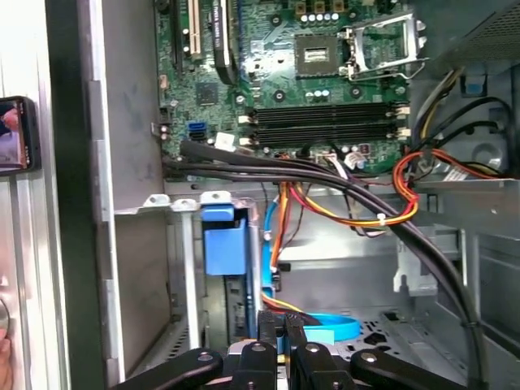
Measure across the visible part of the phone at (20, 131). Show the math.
Actual size ≈ 7.8 cm
Endpoints: (20, 97), (20, 172)
Size in pixels = 172 − 97 = 75 px
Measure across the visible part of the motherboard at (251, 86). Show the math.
Actual size ≈ 24.3 cm
Endpoints: (159, 86), (406, 86)
Size in pixels = 406 − 159 = 247 px
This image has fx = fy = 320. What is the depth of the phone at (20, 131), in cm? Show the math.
Distance = focal length × actual size ÷ size in pixels = 320 × 7.8 ÷ 75 = 33.3 cm
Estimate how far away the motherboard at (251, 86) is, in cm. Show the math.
Distance = focal length × actual size ÷ size in pixels = 320 × 24.3 ÷ 247 = 31.5 cm
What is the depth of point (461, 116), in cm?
31.9
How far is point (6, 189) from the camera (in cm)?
35.0
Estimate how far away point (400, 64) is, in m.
0.297
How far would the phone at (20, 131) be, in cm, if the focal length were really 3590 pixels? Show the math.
Distance = focal length × actual size ÷ size in pixels = 3590 × 7.8 ÷ 75 = 373.4 cm
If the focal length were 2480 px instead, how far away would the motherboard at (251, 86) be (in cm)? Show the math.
Distance = focal length × actual size ÷ size in pixels = 2480 × 24.3 ÷ 247 = 244.0 cm
